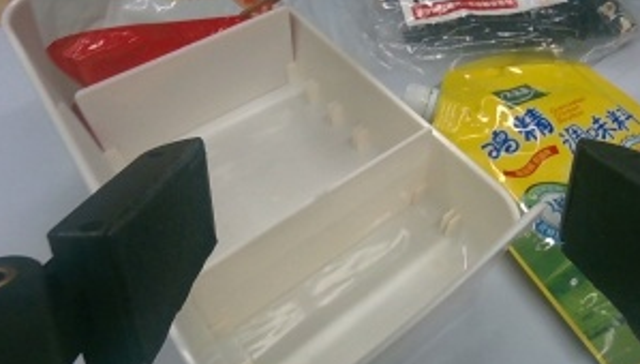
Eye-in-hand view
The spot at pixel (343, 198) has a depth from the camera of 205 mm.
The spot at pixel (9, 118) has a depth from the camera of 317 mm.
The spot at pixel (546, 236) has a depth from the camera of 226 mm.
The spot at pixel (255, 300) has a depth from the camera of 217 mm.
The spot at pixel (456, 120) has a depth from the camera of 279 mm.
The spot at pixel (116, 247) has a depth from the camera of 70 mm.
